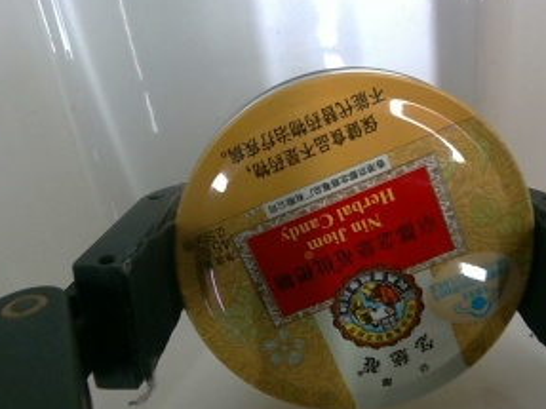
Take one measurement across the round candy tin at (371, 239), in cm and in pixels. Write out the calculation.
Physical size ≈ 6.8 cm
Edges: (177, 239), (531, 239)
Size in the image = 531 - 177 = 354 px
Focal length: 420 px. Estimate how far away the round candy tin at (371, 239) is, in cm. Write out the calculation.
Depth = focal length × physical size / size in the image = 420 × 6.8 / 354 = 8.1 cm
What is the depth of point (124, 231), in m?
0.074
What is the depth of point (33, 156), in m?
0.143
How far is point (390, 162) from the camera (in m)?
0.075
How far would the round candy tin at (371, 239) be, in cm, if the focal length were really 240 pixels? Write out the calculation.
Depth = focal length × physical size / size in the image = 240 × 6.8 / 354 = 4.6 cm
